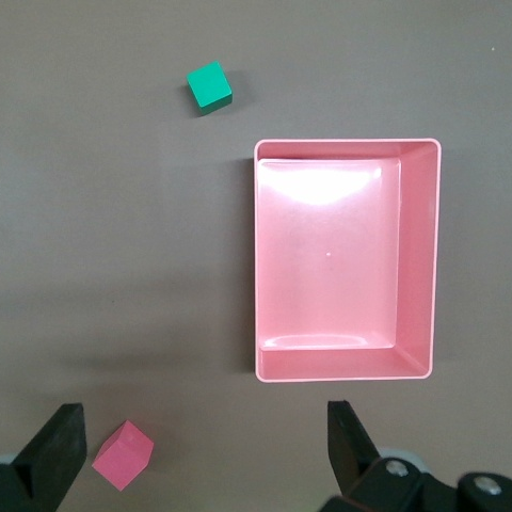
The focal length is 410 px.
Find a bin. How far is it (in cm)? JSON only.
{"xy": [330, 261], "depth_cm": 64.4}
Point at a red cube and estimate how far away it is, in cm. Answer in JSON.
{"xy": [123, 453], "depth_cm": 60.8}
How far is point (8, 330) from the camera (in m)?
0.653
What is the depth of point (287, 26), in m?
0.604
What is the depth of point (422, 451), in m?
0.683
